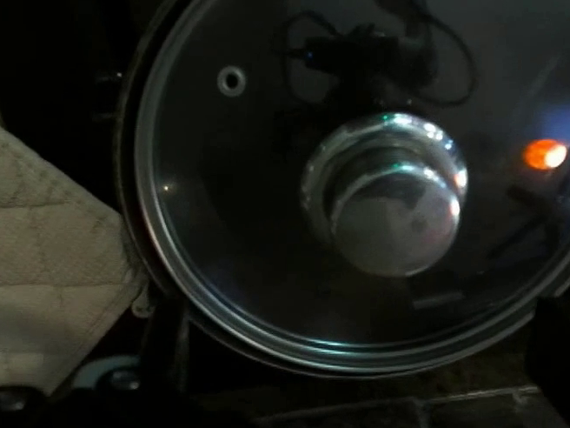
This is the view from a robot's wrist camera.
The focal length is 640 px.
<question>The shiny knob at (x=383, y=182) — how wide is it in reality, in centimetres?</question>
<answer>About 5.5 cm.</answer>
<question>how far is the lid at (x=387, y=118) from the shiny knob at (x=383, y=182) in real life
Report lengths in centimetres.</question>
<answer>About 3.3 cm.</answer>
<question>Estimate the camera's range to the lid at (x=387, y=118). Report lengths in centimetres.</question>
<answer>The camera is 22.0 cm from the lid at (x=387, y=118).</answer>
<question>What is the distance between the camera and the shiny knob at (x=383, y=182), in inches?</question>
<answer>The shiny knob at (x=383, y=182) sits about 7.9 in away.</answer>
